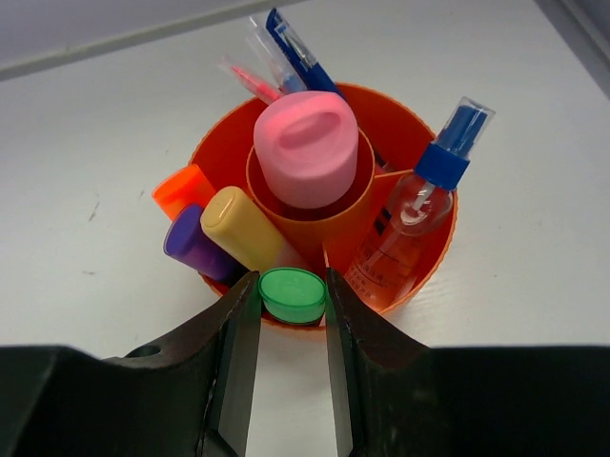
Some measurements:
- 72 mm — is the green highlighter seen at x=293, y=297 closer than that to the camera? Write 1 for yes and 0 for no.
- 0
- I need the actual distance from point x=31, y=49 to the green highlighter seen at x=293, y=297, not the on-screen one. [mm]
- Approximately 480 mm.
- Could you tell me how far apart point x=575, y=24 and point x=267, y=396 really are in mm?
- Approximately 461 mm.
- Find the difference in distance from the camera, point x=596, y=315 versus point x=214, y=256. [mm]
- Approximately 86 mm.
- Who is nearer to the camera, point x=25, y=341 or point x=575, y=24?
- Point x=25, y=341.
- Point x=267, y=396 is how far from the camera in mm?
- Approximately 251 mm.
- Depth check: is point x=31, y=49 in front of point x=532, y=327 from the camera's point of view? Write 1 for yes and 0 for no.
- 0
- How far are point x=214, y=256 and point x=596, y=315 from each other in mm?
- Approximately 257 mm.
